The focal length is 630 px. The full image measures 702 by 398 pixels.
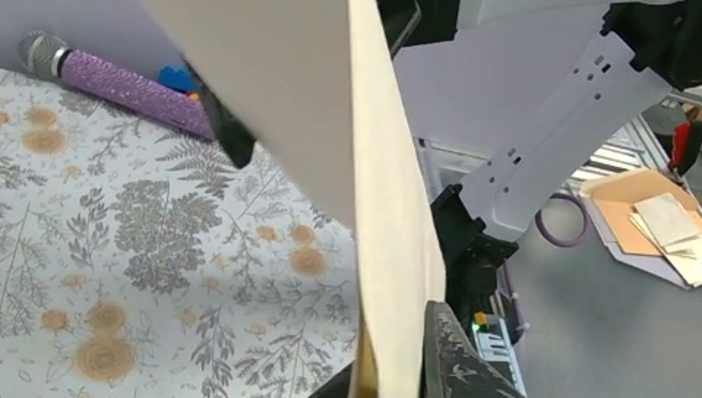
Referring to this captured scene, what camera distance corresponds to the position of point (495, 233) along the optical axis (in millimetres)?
554

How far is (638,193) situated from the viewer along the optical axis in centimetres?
94.7

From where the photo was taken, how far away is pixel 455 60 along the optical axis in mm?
838

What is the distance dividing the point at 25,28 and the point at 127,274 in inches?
14.08

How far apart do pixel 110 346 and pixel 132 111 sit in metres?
0.33

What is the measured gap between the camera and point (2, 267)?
581mm

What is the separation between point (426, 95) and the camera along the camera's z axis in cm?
87.3

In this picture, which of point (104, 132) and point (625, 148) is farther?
point (625, 148)

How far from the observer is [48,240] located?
2.016ft

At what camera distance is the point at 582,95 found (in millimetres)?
498

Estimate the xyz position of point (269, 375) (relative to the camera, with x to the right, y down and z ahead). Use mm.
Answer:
(-71, 158, 566)

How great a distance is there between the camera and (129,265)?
615 mm

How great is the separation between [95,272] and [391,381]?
562mm

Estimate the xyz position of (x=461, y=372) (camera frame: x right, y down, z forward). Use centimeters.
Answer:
(1.7, 2.7, 9.4)

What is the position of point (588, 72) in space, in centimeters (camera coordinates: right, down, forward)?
(19.3, -10.2, 49.5)

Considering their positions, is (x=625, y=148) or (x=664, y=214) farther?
(x=625, y=148)

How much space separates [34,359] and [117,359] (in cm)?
6.0

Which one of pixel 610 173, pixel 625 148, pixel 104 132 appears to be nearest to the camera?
pixel 104 132

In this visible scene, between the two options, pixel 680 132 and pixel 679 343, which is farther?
pixel 680 132

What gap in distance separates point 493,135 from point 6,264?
0.63m

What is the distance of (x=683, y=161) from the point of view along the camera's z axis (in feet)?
3.53

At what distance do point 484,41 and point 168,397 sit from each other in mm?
572

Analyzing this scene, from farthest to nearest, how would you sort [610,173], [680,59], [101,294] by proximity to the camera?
[610,173] → [101,294] → [680,59]
